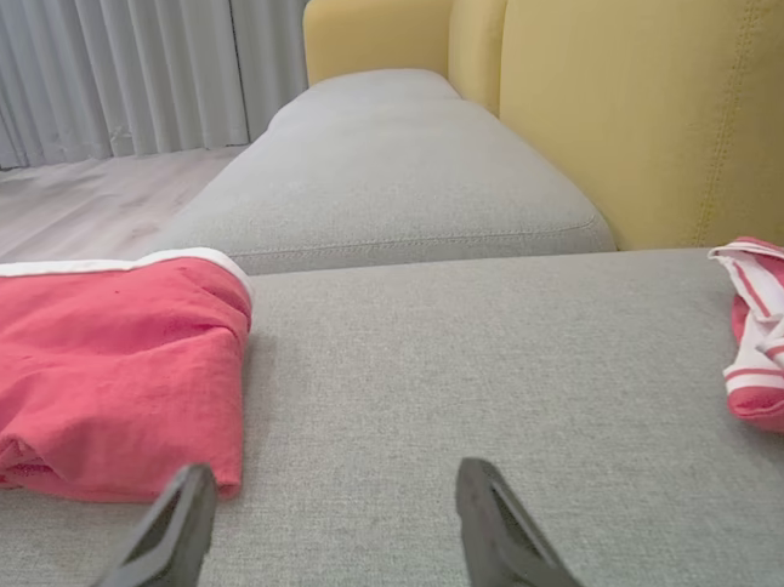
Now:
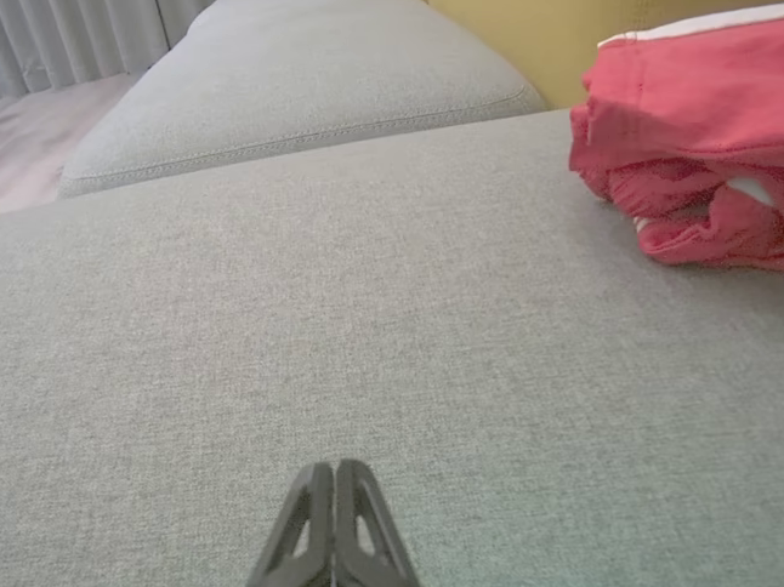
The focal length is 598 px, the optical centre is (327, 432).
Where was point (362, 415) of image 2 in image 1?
[449, 570]
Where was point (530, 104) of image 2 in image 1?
[599, 235]
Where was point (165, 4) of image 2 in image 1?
[249, 90]
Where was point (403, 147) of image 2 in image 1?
[484, 279]
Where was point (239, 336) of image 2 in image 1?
[329, 466]
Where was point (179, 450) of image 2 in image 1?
[267, 582]
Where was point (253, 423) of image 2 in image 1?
[340, 564]
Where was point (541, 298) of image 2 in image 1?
[628, 466]
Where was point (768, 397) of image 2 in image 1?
out of view
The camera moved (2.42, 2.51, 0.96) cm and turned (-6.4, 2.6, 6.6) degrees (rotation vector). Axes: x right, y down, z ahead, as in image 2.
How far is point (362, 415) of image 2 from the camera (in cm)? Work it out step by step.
Match in image 1: (449, 570)
Lens distortion: small
Corrected for the turn = (449, 570) rotated by (6.4, -2.6, -6.6) degrees = (430, 488)
Parallax in y = 488 - 415 = 73 px
Pixels from centre = 488 - 432 = 56 px
Depth = (focal length × move down - pixels from centre × move ahead) / parallax = (598 × 2.51 - 56 × 0.96) / 73 = (1500.98 - 53.76) / 73 = 1447.22 / 73 = 19.8 cm
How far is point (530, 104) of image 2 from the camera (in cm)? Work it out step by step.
Match in image 1: (599, 235)
Lens distortion: small
Corrected for the turn = (599, 235) rotated by (6.4, -2.6, -6.6) degrees = (550, 133)
Parallax in y = 133 - 104 = 29 px
Pixels from centre = 133 - 432 = -299 px
Depth = (focal length × move down - pixels from centre × move ahead) / parallax = (598 × 2.51 - (-299) × 0.96) / 29 = (1500.98 - (-287.04)) / 29 = 1788.02 / 29 = 61.7 cm
